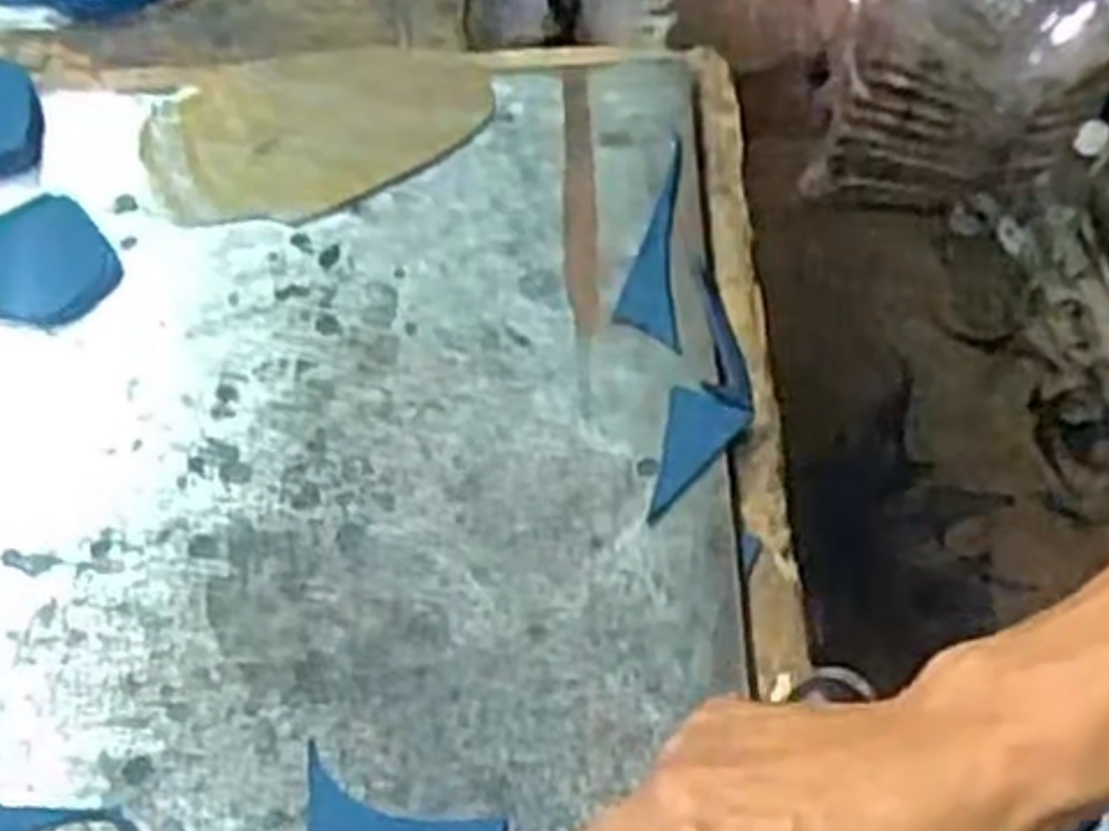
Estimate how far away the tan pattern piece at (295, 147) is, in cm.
60.5
